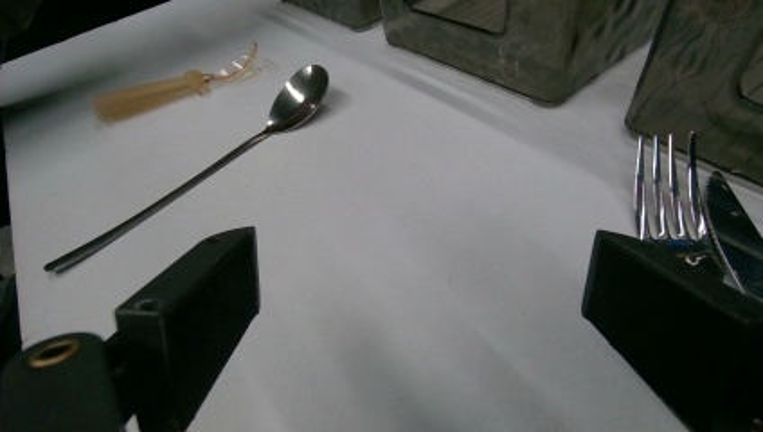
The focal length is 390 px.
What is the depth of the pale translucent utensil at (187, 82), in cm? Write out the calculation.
Physical span ≈ 12.3 cm
Edges: (96, 113), (255, 60)
Span in pixels = sqrt((255 - 96)^2 + (113 - 60)^2) = 168 px
Distance = focal length * physical span / span in pixels = 390 * 12.3 / 168 = 28.6 cm
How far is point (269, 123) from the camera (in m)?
0.24
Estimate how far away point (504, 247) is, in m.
0.16
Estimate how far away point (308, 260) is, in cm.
17.1
